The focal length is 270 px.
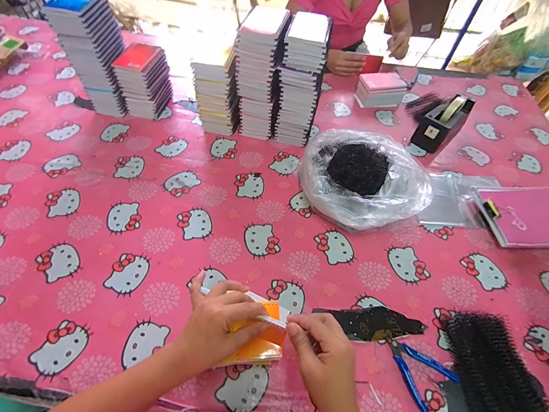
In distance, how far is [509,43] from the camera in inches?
51.36

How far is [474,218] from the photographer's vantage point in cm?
67.1

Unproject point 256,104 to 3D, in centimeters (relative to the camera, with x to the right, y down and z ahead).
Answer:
(-4.9, -26.7, 71.5)

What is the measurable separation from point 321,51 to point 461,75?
841 millimetres

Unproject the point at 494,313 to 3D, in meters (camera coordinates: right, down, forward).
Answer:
(0.414, 0.203, 0.519)

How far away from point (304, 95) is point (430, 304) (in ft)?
1.739

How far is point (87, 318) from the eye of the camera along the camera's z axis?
49.2 centimetres

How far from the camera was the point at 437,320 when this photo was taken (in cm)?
52.3

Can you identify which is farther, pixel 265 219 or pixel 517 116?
pixel 517 116

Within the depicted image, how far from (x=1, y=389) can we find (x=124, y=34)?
1.280 metres

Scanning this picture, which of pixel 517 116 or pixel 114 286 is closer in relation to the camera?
pixel 114 286

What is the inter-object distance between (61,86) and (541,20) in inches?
81.15

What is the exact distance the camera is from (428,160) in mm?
800

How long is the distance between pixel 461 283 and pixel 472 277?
3.4 cm

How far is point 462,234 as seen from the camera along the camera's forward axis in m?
0.640

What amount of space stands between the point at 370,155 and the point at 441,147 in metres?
0.338

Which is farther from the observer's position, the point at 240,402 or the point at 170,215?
the point at 170,215

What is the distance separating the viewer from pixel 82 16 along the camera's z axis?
0.610 m

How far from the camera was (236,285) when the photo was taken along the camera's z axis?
0.393 meters

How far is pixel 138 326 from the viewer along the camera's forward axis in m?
0.488

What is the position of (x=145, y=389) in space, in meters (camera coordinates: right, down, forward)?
(-0.149, 0.211, 0.310)

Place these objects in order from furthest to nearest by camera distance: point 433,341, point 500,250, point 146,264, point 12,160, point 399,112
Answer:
point 399,112
point 12,160
point 500,250
point 146,264
point 433,341

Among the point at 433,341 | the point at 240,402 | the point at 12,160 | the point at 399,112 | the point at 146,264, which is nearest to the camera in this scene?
the point at 240,402
